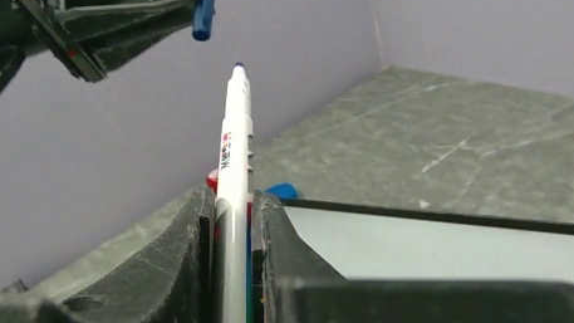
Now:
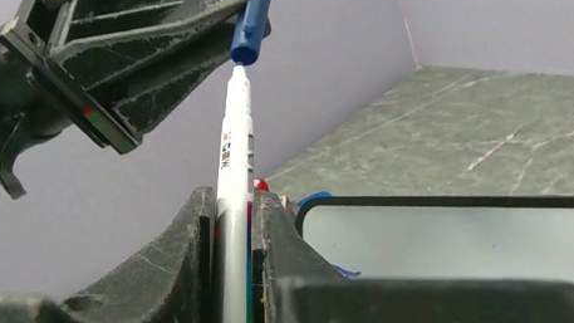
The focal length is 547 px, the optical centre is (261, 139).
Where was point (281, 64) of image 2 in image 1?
[253, 53]
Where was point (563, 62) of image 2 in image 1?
[517, 75]
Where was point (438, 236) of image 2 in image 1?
[388, 244]
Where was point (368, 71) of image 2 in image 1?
[336, 66]
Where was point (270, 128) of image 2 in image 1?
hidden
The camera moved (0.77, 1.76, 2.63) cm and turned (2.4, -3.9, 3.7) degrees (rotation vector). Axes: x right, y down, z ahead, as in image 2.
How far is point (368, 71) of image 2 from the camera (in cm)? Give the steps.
In image 1: (336, 66)
Lens distortion: small
Corrected for the turn = (336, 66) rotated by (-2.4, 3.9, -3.7) degrees = (370, 83)
Parallax in y = 83 - 71 = 12 px
Pixels from centre = 83 - 139 = -56 px
Depth = (focal length · move down - pixels from centre · move ahead) / parallax = (547 · 1.76 - (-56) · 2.63) / 12 = (962.72 - (-147.28)) / 12 = 1110 / 12 = 92.5 cm
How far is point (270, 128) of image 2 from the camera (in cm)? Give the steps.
In image 1: hidden, so can't triangulate
Depth ≈ 84.6 cm
